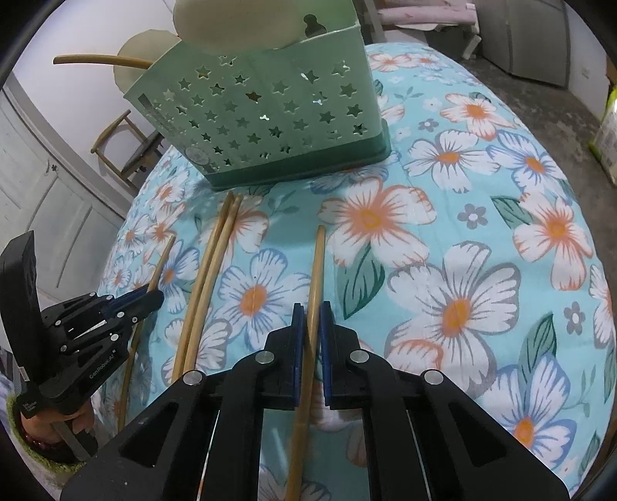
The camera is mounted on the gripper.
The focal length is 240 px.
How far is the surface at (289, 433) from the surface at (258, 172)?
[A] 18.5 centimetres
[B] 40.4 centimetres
A

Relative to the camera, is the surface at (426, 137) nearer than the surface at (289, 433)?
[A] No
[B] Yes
A

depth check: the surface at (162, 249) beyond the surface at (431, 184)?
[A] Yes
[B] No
A

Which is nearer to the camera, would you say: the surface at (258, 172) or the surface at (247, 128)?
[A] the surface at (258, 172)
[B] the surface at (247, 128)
B

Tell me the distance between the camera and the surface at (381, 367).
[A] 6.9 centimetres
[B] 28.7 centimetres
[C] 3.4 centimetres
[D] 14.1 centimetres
A

